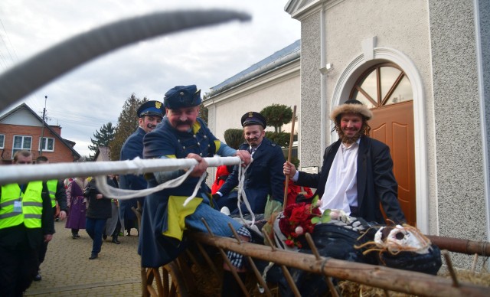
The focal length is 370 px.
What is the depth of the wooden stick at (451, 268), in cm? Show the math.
Edges: (444, 250), (457, 286)
True span ≈ 12.0 cm
Span in the image = √((457 − 444)² + (286 − 250)²) = 38 px
Depth = focal length × true span / span in the image = 370 × 12.0 / 38 = 116.8 cm
